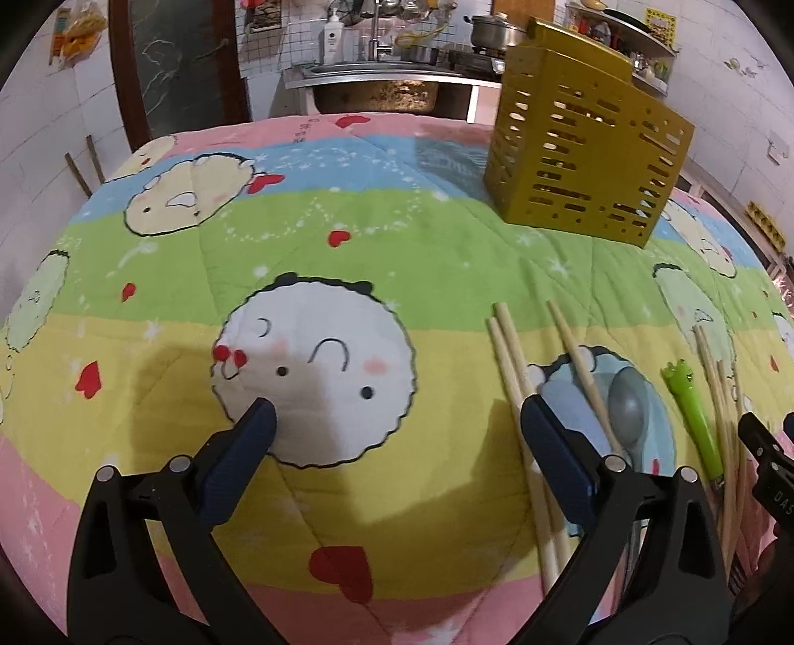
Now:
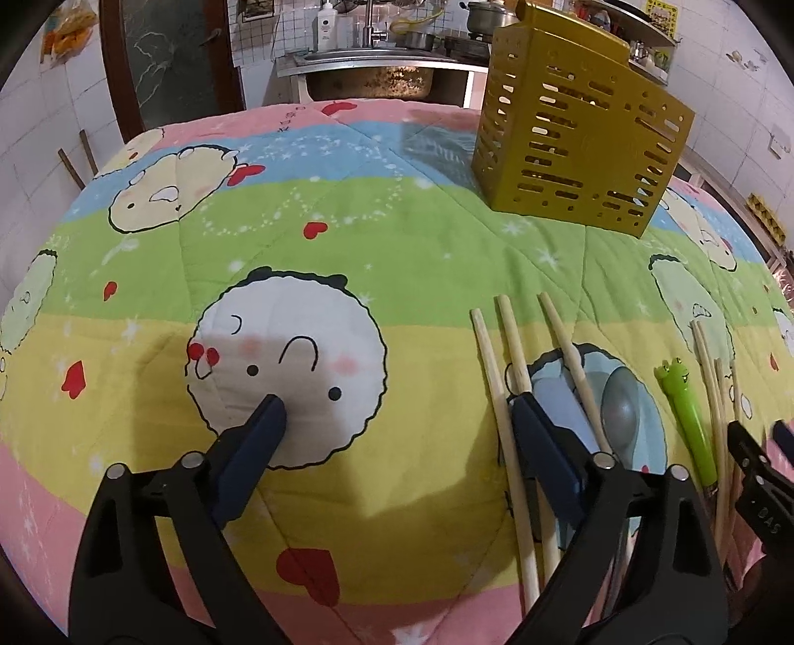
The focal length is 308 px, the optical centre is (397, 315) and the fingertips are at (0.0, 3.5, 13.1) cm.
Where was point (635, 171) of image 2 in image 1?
[639, 184]
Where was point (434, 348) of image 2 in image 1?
[456, 351]
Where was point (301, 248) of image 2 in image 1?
[325, 255]
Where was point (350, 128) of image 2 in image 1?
[364, 141]
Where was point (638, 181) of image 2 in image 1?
[641, 194]
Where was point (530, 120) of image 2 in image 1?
[542, 136]
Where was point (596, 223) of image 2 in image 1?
[602, 234]
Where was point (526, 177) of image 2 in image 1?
[537, 190]
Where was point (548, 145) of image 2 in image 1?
[558, 160]
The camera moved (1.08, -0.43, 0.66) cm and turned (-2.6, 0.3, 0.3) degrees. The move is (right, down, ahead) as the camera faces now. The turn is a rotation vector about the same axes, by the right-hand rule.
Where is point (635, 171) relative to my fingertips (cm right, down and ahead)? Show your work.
In image 1: (639, 184)
Lens distortion: too large to triangulate
Depth by eye ≈ 15.5 cm
Right of the camera ≈ 17.5 cm
Down from the camera ≈ -10.6 cm
Offset = (right, down, depth) - fingertips = (17.5, -10.6, 15.5) - (0.0, 3.5, 13.1) = (17.5, -14.1, 2.4) cm
Between the fingers? no
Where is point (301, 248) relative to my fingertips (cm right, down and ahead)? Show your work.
In image 1: (325, 255)
Lens distortion: too large to triangulate
Depth by eye ≈ 16.0 cm
Right of the camera ≈ -5.2 cm
Down from the camera ≈ -3.7 cm
Offset = (right, down, depth) - fingertips = (-5.2, -3.7, 16.0) - (0.0, 3.5, 13.1) = (-5.2, -7.2, 2.9) cm
Between the fingers? no
